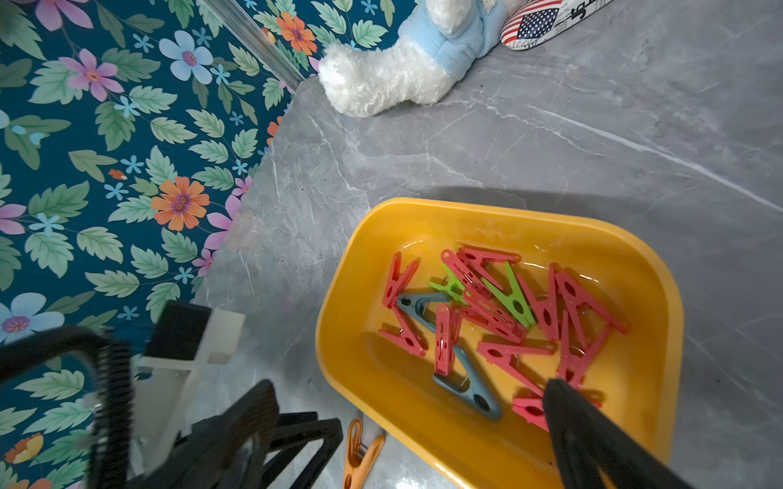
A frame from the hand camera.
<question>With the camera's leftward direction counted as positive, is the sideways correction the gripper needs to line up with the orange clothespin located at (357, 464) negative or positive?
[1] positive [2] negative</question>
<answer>[1] positive</answer>
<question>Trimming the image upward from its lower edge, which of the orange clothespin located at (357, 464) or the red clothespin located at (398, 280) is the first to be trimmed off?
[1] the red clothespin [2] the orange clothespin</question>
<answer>[2] the orange clothespin</answer>
